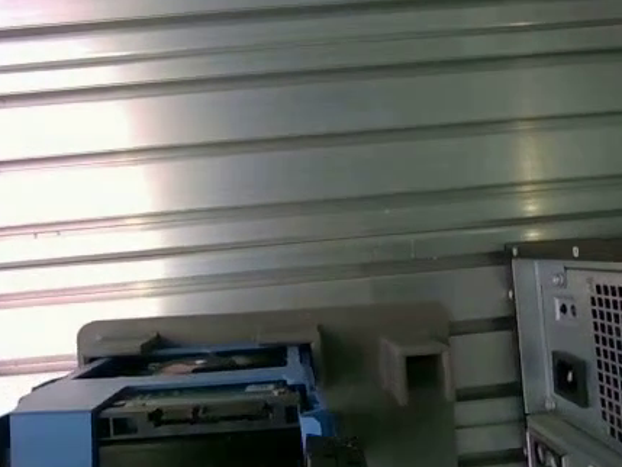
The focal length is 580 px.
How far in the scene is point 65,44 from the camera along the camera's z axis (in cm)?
34.0

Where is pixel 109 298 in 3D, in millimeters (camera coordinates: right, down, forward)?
(-119, 38, 336)

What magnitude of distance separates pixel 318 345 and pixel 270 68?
0.166m

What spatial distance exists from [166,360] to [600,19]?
0.327 metres

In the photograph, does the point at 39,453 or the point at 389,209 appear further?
the point at 389,209

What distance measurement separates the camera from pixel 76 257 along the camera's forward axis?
1.105 feet

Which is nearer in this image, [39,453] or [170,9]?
[39,453]

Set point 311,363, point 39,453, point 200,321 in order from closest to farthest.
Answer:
point 39,453 < point 311,363 < point 200,321

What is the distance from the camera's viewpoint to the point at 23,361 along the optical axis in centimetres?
33.4

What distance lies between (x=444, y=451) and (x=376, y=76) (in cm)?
22.6

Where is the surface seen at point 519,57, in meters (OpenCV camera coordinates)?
(0.127, -0.107, 0.351)

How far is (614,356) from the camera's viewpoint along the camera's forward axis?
267 mm

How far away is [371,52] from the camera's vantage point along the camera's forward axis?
346 mm

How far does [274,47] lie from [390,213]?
0.400 ft

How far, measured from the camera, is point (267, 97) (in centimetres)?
34.3

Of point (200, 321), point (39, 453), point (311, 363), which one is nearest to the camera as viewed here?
point (39, 453)

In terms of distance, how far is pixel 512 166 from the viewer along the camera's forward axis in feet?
1.142

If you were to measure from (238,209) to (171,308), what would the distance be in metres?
0.070

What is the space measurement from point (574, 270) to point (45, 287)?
29.5 cm

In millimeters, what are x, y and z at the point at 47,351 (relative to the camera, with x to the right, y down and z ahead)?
(-156, 70, 334)

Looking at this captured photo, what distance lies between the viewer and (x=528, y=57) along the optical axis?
351 mm

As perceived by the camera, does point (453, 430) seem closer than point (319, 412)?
No

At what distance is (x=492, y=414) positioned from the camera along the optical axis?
0.343 meters
